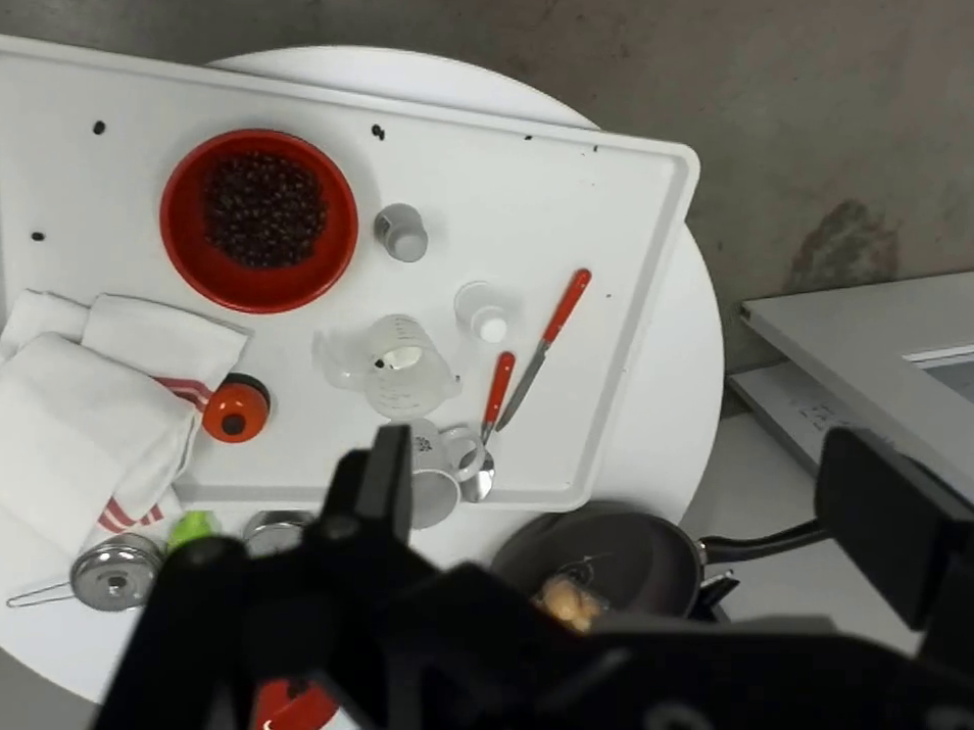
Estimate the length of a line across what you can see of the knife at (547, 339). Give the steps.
Actual span ≈ 20.9 cm
Edge pixels: (499, 430), (586, 268)
Apparent span = √((586 − 499)² + (430 − 268)²) = 184 px
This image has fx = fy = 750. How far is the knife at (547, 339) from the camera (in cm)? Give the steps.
Depth = focal length × actual span / apparent span = 750 × 20.9 / 184 = 85.2 cm
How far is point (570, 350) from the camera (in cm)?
83.0
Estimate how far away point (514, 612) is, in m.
0.090
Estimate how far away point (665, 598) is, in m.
1.044
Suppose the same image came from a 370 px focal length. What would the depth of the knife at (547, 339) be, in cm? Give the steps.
Depth = focal length × actual span / apparent span = 370 × 20.9 / 184 = 42.0 cm
